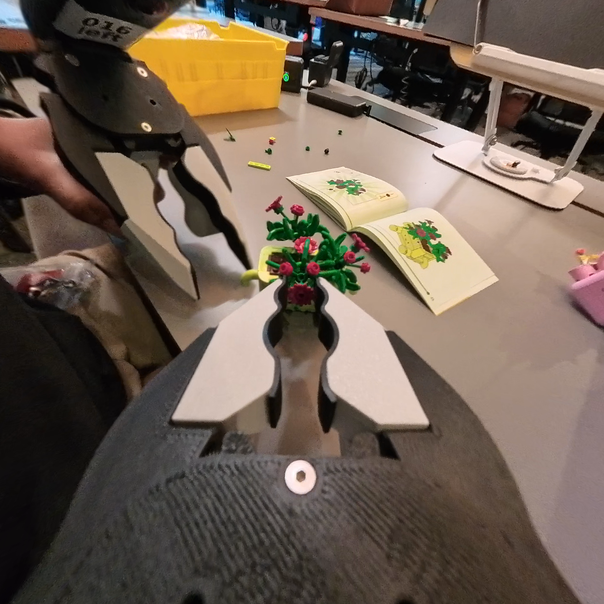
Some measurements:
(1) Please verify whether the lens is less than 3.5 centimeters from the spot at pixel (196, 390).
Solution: no
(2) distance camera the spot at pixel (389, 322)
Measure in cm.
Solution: It's 21.5 centimeters away.
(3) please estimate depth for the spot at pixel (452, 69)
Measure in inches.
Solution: Roughly 60.7 inches from the viewpoint.
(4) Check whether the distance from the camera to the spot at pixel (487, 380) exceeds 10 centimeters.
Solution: yes
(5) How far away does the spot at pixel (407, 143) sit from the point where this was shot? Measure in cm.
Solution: Estimated at 50.1 centimeters.
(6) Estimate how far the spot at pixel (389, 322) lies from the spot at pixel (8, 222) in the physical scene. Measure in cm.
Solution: Looks like 149.6 centimeters.
